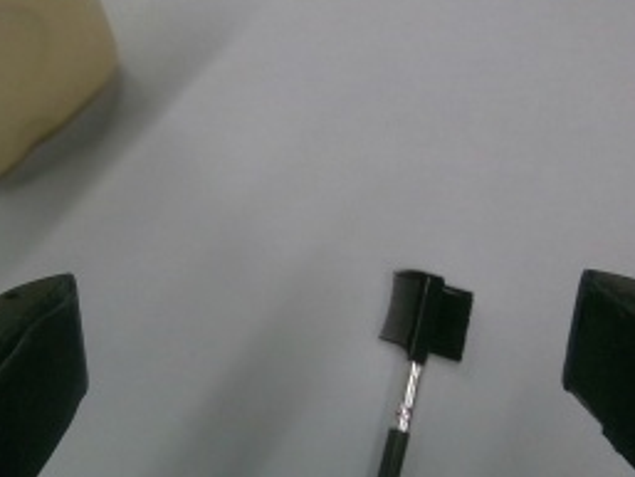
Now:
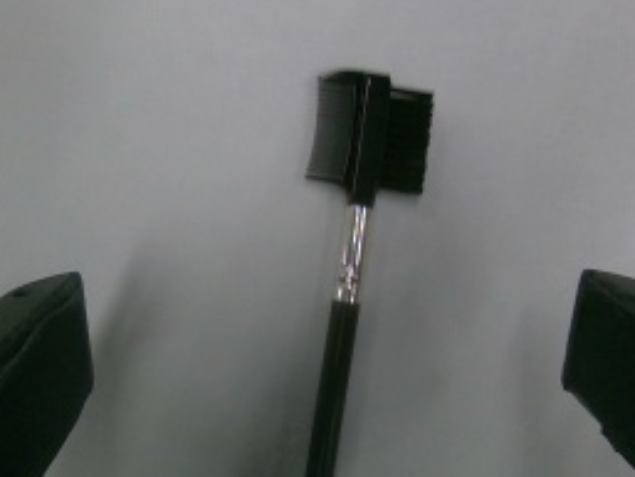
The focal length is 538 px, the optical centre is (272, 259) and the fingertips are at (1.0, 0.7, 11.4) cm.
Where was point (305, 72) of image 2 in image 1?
[385, 269]
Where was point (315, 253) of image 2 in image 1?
[380, 391]
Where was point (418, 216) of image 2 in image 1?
[459, 376]
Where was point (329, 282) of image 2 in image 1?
[389, 415]
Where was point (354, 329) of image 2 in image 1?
[404, 453]
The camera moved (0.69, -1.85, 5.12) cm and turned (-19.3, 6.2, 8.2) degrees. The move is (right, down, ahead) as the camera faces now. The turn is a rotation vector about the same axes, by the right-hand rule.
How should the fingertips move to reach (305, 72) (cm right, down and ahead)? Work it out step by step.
Same point in image 1: (385, 269)
Lens distortion: small, but the shift is too small to rely on once the turn is undone
Depth by eye ≈ 12.0 cm
Right of the camera = (x − centre x) × depth / focal length = (305 − 272) × 12.0 / 538 = 0.7 cm
Down from the camera = (y − centre y) × depth / focal length = (72 − 259) × 12.0 / 538 = -4.2 cm
From the fingertips = (right, down, depth) − fingertips = (0.7, -4.2, 12.0) − (1.0, 0.7, 11.4) = (-0.3, -4.9, 0.6) cm
Would the fingertips close on that exact spot? no
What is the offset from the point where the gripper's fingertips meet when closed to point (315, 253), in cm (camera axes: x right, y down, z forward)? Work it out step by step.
Same point in image 1: (380, 391)
Lens distortion: small
Without the rotation = (380, 391) rotated by (19.3, -6.2, -8.2) degrees = (323, 195)
Parallax in y = 195 − 253 = -58 px
Pixels from centre = 195 − 259 = -64 px
Depth = (focal length × move down − pixels from centre × move ahead) / parallax = (538 × (-1.85) − (-64) × 5.12) / (-58) = (-995.3 − (-327.68)) / (-58) = -667.62 / (-58) = 11.5 cm
Right of the camera = (x − centre x) × depth / focal length = (315 − 272) × 11.5 / 538 = 0.9 cm
Down from the camera = (y − centre y) × depth / focal length = (253 − 259) × 11.5 / 538 = -0.1 cm
From the fingertips = (right, down, depth) − fingertips = (0.9, -0.1, 11.5) − (1.0, 0.7, 11.4) = (-0.1, -0.8, 0.1) cm
Would the fingertips close on that exact spot? yes
